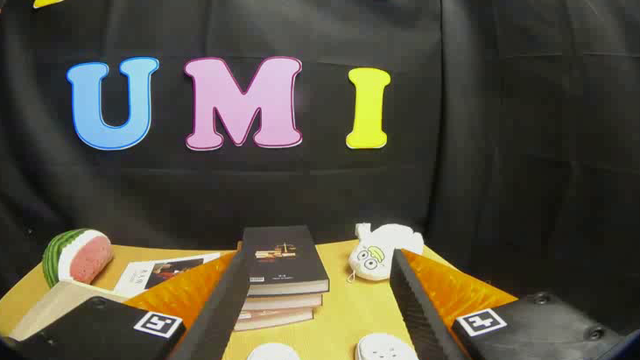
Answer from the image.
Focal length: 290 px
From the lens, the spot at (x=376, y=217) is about 44.1 inches away.
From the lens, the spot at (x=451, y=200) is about 44.7 inches away.
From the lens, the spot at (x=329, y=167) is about 39.6 inches away.
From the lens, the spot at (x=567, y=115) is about 25.3 inches away.
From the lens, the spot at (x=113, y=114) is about 29.1 inches away.
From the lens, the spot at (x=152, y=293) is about 3.8 inches away.
